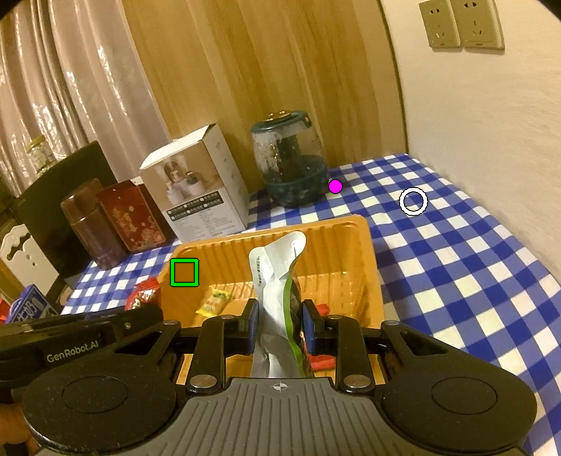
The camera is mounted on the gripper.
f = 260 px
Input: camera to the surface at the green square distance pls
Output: Approximately 0.361 metres
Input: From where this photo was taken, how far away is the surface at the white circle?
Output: Approximately 0.400 metres
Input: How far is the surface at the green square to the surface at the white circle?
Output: Approximately 0.382 metres
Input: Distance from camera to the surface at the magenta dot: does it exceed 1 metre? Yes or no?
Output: No
